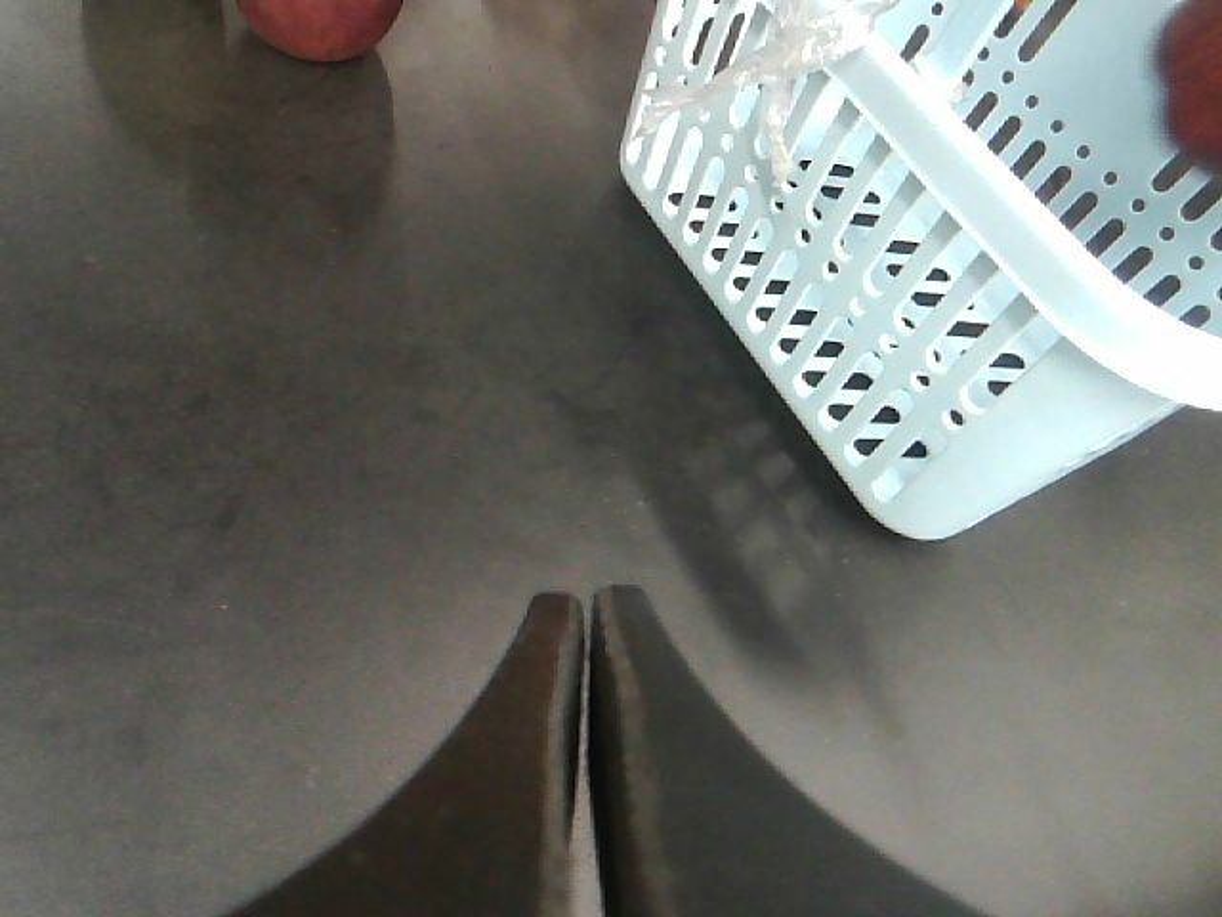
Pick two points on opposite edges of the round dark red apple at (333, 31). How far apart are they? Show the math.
Actual span: about 5.5 cm
Edges: (254, 31), (386, 31)
Span in pixels = 386 - 254 = 132 px
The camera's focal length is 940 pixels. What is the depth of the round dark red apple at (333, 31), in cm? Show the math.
Depth = focal length * actual span / span in pixels = 940 * 5.5 / 132 = 39.2 cm
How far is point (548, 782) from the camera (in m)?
0.076
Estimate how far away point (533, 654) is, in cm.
9.7
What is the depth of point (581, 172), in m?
0.433
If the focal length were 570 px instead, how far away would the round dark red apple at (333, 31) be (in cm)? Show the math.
Depth = focal length * actual span / span in pixels = 570 * 5.5 / 132 = 23.8 cm
